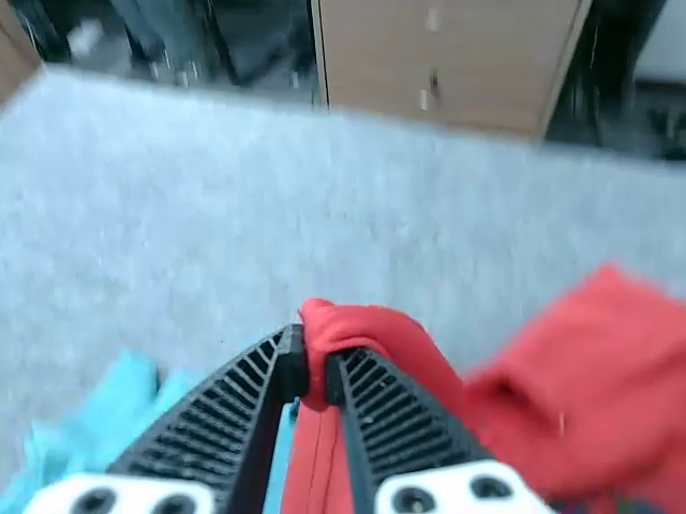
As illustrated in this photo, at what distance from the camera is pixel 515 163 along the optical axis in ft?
1.148

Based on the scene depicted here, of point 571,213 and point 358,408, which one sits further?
point 571,213

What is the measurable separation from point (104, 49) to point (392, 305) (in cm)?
190.7

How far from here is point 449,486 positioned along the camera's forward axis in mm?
72

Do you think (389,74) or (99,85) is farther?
(389,74)

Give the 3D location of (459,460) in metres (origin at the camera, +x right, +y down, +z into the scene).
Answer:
(0.021, 0.035, 0.081)

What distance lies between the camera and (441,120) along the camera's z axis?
1121mm

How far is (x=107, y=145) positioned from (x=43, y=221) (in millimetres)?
81

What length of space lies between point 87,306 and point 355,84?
3.024 ft

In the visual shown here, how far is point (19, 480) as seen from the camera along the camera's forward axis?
0.237 m

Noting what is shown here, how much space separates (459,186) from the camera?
340 millimetres

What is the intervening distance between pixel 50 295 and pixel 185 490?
0.284 metres

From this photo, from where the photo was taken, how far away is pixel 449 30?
94.9 centimetres

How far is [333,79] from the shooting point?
1103 mm

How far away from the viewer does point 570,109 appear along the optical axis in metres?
1.373

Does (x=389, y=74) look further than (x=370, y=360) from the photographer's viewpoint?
Yes

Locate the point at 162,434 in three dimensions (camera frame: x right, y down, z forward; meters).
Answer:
(-0.030, 0.033, 0.087)
